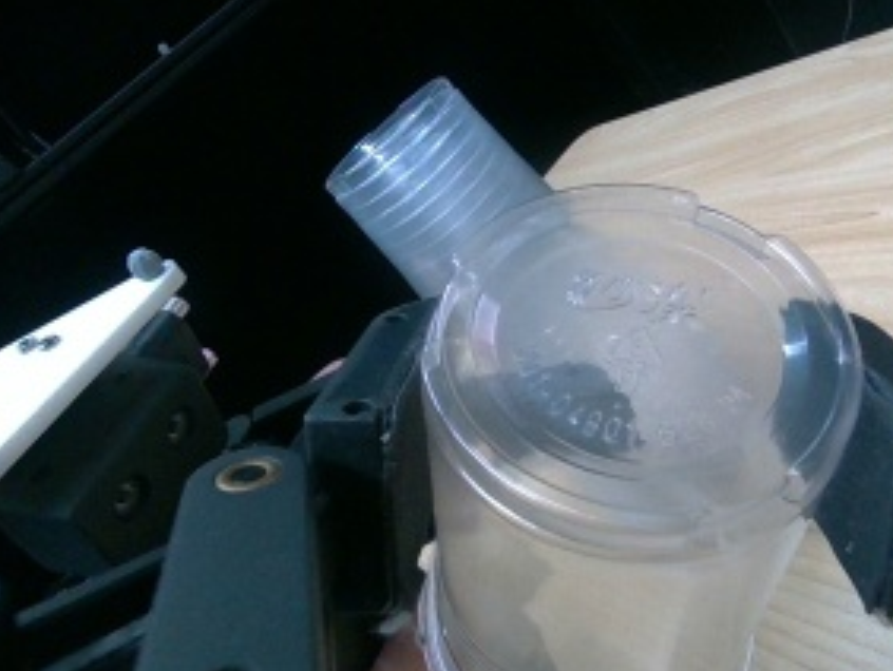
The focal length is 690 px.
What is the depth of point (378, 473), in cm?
7.8
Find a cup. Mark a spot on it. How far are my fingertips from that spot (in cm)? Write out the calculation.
Where the fingertips would meet: pixel (601, 362), depth ≈ 11.2 cm
Cup: pixel (638, 403), depth ≈ 8.7 cm
Ahead = object depth - fingertip depth = 8.7 - 11.2 = -2.5 cm
Right of the fingertips ≈ 0.3 cm
Down from the fingertips ≈ 0.4 cm
Total distance = √(ahead² + right² + down²) = √((-2.5)² + 0.3² + 0.4²) = 2.5 cm
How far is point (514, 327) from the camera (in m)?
0.094
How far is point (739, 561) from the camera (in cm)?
8.1
